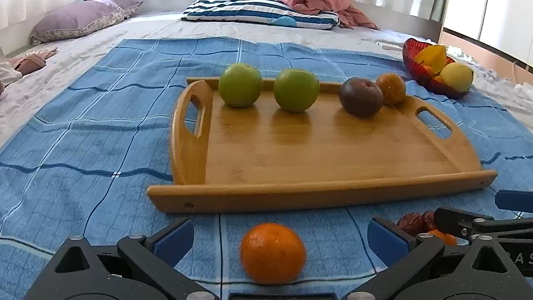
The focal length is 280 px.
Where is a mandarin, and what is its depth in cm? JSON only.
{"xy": [273, 254], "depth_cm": 15.2}
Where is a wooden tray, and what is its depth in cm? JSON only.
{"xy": [321, 156], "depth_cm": 28.4}
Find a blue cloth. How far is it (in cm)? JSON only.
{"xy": [100, 142], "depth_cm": 26.9}
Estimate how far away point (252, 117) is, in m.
0.337
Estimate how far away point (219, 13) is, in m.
1.051
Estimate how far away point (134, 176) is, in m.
0.230
